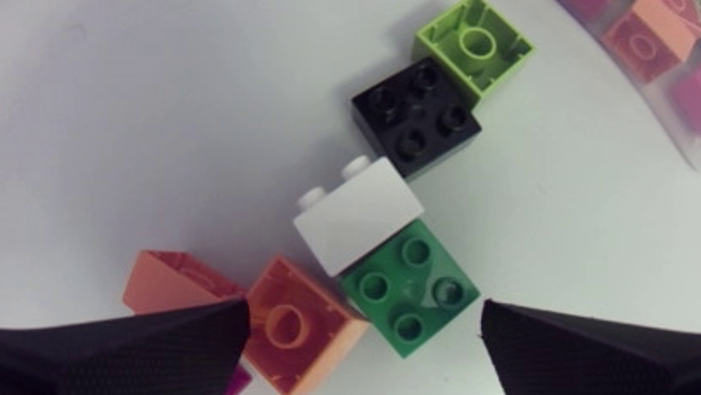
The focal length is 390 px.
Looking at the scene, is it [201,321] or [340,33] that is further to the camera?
[340,33]

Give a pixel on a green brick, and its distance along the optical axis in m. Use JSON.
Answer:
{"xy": [412, 284], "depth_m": 0.114}

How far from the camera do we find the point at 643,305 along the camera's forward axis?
127 millimetres

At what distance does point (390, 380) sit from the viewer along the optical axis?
0.13 m

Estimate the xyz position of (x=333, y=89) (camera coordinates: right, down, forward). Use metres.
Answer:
(-0.007, -0.041, 0.146)

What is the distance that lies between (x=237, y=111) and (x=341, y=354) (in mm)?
97

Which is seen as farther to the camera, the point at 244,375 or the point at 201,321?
the point at 244,375

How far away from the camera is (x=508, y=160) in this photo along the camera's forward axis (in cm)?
13.9

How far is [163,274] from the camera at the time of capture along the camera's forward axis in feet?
0.35

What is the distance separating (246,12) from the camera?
153 mm

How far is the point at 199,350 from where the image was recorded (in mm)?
76

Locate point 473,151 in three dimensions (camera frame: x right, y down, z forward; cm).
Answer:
(4.5, -1.7, 14.0)

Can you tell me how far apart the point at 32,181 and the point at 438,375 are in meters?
0.20

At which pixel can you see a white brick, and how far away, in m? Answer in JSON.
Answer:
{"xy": [359, 213], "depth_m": 0.107}

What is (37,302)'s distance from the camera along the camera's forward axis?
5.46 inches

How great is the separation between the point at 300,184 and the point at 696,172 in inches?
7.20

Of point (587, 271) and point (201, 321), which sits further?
point (587, 271)

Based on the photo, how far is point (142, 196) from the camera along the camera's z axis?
143 mm

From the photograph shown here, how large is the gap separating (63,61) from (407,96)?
177 mm
